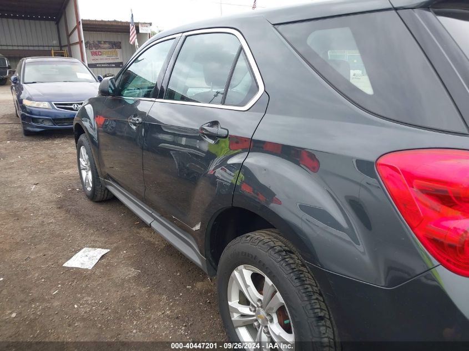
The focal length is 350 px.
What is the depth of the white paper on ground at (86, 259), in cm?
292.2
